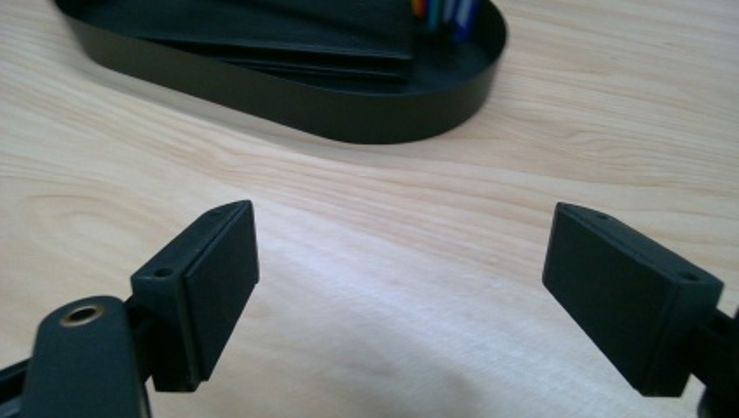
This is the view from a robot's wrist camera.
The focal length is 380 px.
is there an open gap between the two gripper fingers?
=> yes, the fingers are apart with nothing between them.
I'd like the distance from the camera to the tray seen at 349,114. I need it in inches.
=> It's roughly 7.2 in from the lens.
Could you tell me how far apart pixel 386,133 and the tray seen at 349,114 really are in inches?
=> It comes to 0.8 in.
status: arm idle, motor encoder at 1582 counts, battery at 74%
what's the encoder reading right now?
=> 1582 counts
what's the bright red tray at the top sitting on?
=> the tray is black, not red, and it's on a table
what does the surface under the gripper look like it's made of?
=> light wood, or a wood-look laminate
